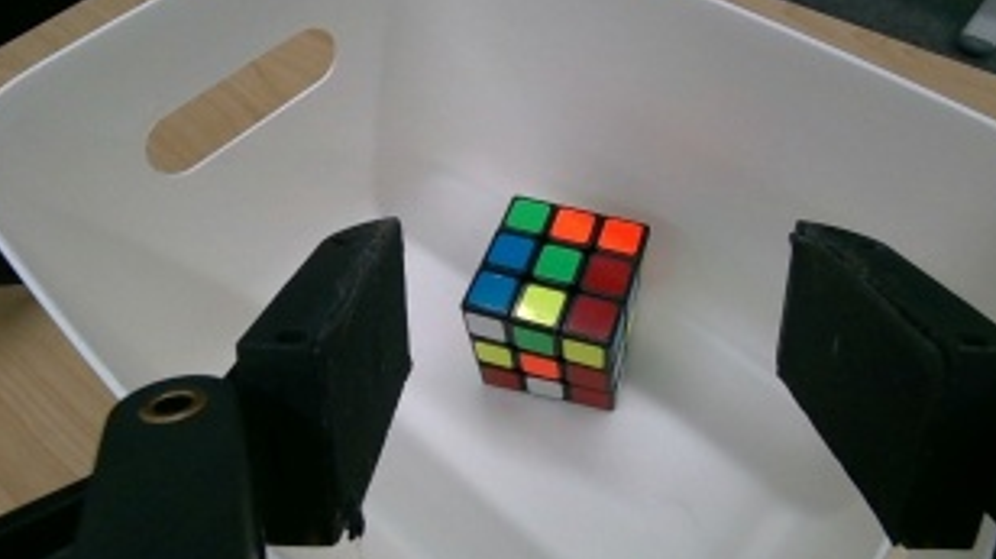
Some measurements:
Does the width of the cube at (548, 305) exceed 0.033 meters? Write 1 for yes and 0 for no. 1
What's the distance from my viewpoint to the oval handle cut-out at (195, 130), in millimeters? 399
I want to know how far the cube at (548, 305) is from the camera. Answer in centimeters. 24.7
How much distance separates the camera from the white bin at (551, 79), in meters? 0.276
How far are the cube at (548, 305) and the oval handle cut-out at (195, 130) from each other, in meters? 0.264
